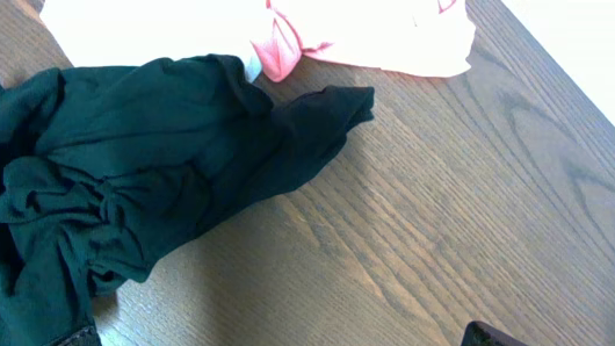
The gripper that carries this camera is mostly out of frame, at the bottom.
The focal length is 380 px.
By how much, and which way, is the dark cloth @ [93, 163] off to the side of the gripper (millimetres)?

Left 94mm.

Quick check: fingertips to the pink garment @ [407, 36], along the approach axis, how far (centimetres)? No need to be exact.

30cm.

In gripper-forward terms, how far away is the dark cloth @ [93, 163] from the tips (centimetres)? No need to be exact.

12cm.

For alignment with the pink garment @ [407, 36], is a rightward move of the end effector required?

Yes.

